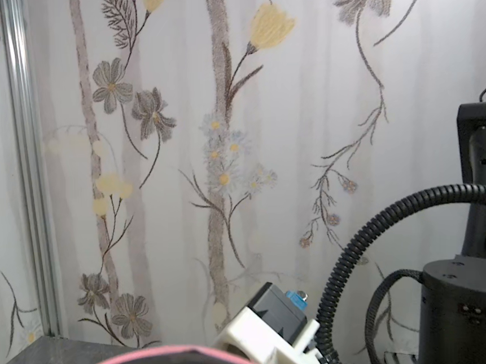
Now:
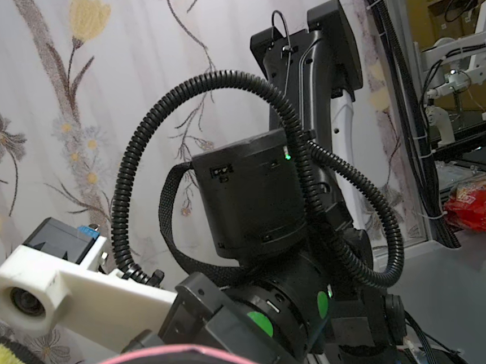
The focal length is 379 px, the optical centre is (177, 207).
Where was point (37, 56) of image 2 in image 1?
[210, 52]
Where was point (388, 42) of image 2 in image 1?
out of view
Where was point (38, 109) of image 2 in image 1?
[194, 101]
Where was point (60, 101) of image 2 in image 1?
[217, 99]
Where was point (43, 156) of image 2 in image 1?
[185, 145]
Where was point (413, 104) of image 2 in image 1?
out of view
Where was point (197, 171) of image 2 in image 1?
moved
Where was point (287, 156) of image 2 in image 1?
moved
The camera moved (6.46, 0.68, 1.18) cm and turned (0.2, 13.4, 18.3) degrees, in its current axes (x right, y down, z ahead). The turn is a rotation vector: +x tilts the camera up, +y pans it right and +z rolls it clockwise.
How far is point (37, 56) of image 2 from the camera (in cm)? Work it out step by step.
Match in image 1: (210, 52)
Lens distortion: small, but non-square pixels can throw off triangulation
Depth by eye ≈ 69.0 cm
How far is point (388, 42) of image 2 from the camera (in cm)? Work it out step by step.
Match in image 1: out of view, so can't triangulate
Depth by eye ≈ 66.8 cm
